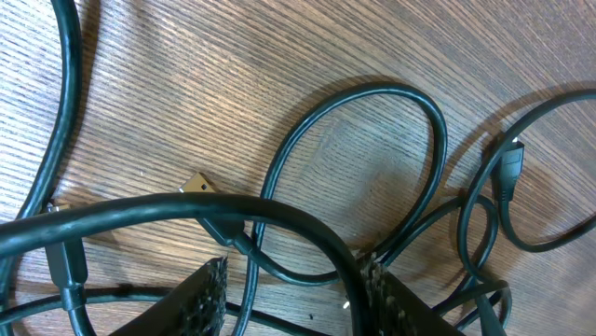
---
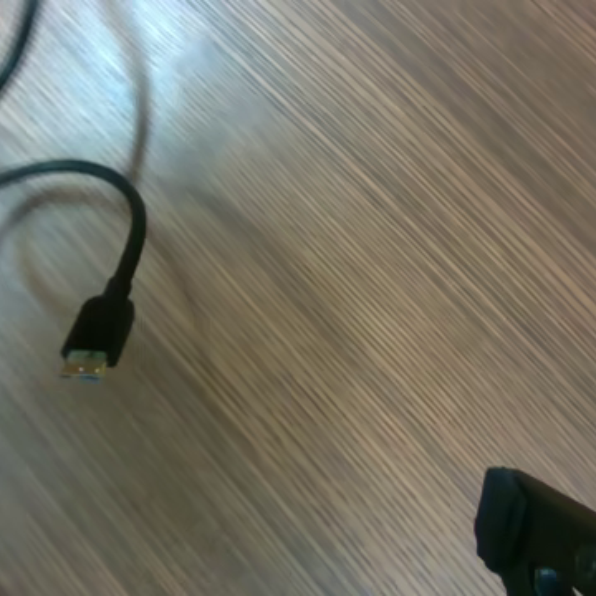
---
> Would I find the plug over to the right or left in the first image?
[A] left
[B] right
B
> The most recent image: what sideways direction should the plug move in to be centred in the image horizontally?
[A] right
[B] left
A
